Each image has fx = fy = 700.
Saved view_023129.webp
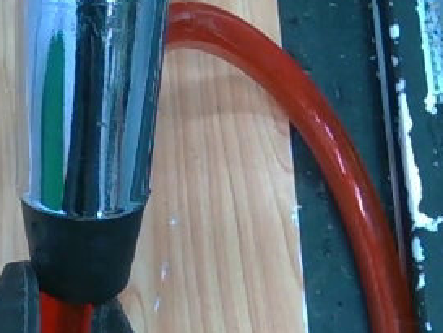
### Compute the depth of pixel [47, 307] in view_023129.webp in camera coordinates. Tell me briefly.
126mm, roughly.

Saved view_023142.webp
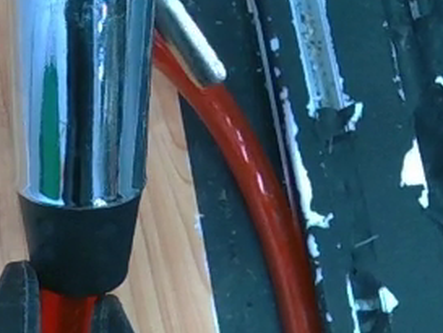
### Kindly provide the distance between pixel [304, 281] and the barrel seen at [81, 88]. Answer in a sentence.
It comes to 145mm.

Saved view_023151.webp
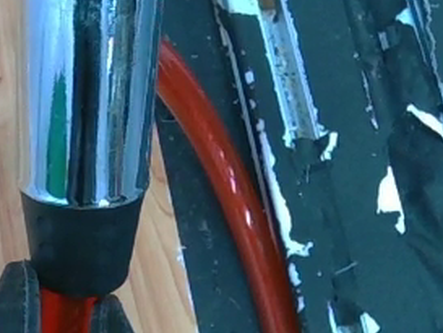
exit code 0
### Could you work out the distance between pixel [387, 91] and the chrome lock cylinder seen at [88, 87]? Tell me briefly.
Best guess: 165mm.

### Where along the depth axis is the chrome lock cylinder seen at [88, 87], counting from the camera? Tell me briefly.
Close to 111mm.

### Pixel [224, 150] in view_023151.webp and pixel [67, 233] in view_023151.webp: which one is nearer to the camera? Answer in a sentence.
It's pixel [67, 233] in view_023151.webp.

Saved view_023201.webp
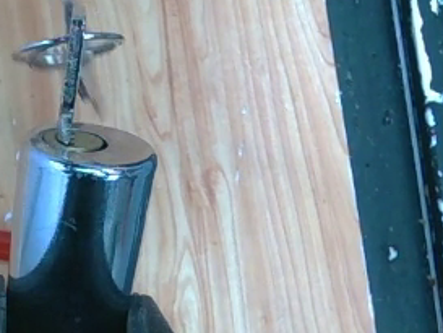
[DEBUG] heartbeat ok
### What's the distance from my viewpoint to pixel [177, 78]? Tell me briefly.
303mm or so.

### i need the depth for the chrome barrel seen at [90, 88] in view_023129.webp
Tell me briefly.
Roughly 107mm.

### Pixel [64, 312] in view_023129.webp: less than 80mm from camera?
no

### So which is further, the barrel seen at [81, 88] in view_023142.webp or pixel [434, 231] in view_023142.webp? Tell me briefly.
Probably pixel [434, 231] in view_023142.webp.

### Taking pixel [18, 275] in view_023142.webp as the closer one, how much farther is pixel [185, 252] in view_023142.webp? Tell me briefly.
About 109mm.

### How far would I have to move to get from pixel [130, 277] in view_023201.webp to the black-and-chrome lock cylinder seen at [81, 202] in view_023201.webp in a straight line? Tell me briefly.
About 20mm.

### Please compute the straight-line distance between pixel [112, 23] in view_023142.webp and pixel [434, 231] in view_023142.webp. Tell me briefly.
Approximately 160mm.

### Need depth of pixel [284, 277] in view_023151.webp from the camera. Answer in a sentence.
Its depth is about 242mm.

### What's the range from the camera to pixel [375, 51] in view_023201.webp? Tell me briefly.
Around 317mm.

